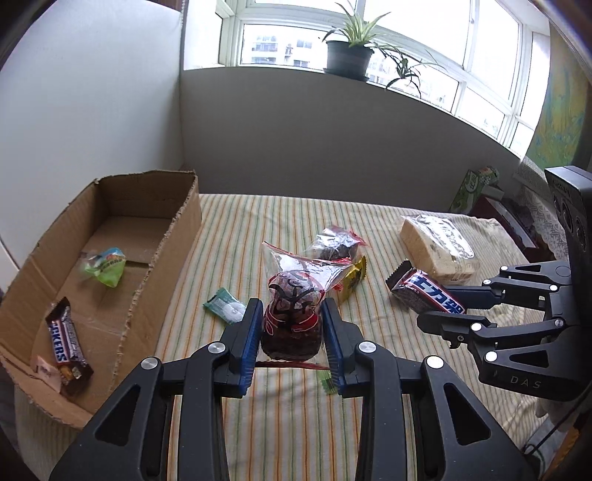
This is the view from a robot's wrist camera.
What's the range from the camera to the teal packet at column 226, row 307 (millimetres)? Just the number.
183
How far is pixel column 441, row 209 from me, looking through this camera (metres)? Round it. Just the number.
0.86
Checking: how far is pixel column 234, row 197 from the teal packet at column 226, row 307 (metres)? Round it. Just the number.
0.17
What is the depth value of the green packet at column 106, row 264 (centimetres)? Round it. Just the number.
17
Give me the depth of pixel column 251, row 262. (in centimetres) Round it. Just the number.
23
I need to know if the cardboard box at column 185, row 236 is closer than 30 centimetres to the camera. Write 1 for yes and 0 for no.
1
